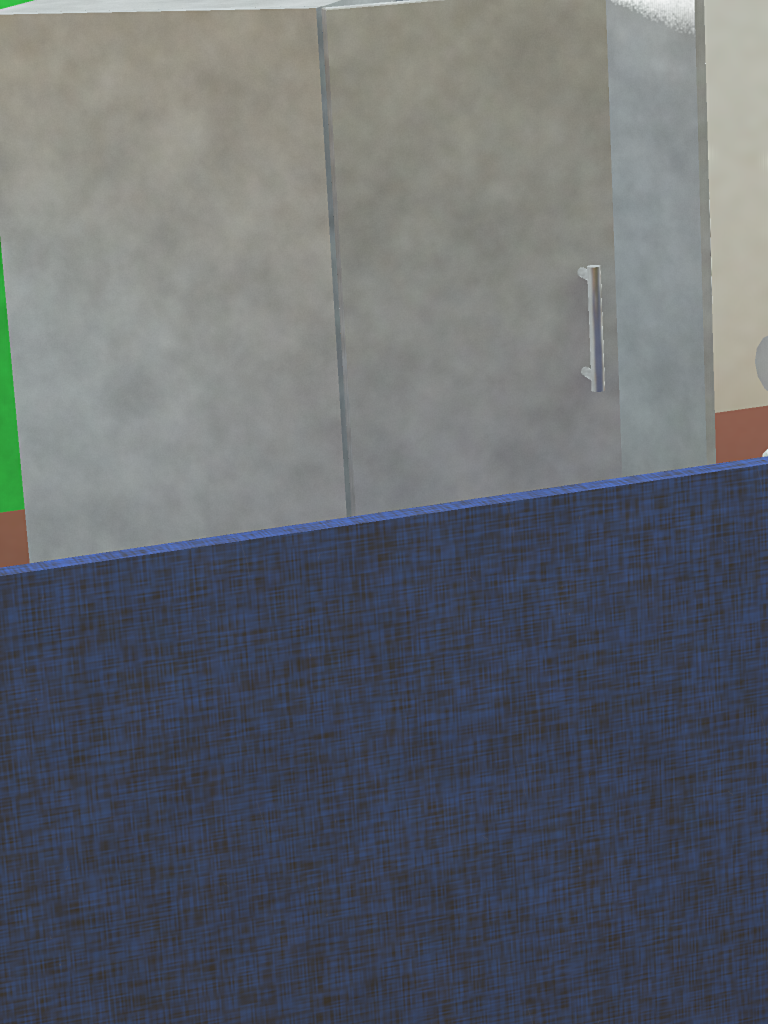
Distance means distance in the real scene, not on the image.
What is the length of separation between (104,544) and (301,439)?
0.21 metres

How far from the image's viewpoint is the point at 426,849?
7.001ft

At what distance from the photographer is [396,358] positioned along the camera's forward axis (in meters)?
2.42

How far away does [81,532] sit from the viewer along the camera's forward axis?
99.78 inches

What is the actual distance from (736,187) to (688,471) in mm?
4652

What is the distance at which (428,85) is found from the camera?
2372 mm

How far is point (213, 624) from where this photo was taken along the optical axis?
203.9cm

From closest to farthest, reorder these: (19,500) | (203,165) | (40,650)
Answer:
(40,650)
(203,165)
(19,500)

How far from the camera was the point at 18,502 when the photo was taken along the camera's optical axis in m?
4.37

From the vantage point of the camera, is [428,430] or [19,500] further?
[19,500]

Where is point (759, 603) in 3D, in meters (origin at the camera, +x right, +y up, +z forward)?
(0.274, -0.067, 2.176)

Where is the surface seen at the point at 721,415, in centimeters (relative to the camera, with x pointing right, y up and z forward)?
(36.8, 10.5, 325.8)

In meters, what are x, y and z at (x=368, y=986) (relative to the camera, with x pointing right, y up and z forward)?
(-0.011, -0.341, 2.144)

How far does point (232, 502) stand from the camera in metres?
2.48

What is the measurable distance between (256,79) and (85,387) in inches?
12.11

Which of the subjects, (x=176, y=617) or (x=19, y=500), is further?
(x=19, y=500)

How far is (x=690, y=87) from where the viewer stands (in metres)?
2.65

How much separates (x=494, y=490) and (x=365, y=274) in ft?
0.71

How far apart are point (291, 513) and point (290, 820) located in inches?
16.94

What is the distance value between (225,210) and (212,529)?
0.27 meters

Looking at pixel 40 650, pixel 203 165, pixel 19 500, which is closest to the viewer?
pixel 40 650

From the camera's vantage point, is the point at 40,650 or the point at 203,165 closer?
the point at 40,650

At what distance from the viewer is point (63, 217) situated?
96.85 inches
